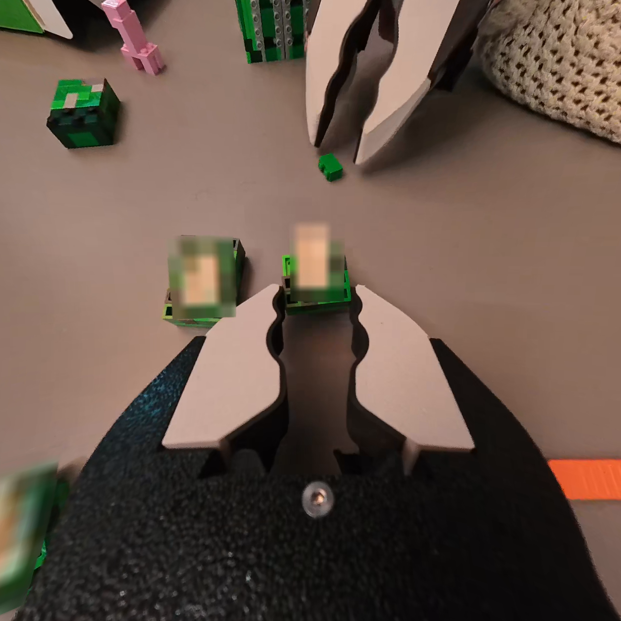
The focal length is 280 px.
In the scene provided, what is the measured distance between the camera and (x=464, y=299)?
6.28 inches

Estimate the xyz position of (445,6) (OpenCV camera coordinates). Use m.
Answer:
(0.066, -0.149, 0.132)

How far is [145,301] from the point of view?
0.159 metres

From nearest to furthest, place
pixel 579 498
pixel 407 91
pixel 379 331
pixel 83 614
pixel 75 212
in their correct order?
pixel 83 614 < pixel 379 331 < pixel 579 498 < pixel 407 91 < pixel 75 212

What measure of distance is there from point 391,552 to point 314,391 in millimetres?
99

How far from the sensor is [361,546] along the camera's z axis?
1.74 inches

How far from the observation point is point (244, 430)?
66 mm

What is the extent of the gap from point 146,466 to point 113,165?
21.8 cm

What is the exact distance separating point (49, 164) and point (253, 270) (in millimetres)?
170

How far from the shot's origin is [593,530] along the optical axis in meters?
0.120

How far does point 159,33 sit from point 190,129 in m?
0.131

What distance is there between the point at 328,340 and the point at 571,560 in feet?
0.374

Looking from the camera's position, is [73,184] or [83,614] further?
[73,184]

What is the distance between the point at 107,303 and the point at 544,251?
0.266m

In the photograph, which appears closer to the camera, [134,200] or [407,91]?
[407,91]

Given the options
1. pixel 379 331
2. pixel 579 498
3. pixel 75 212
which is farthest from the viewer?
pixel 75 212

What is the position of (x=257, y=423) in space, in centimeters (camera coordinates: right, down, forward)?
(-1.3, 2.7, 6.7)

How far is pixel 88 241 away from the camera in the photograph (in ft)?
0.569

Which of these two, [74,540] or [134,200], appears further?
[134,200]

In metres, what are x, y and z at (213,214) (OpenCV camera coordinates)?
(-0.063, -0.063, 0.181)

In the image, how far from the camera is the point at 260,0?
0.662ft

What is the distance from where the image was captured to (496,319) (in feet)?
0.509

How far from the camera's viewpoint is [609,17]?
16.1cm
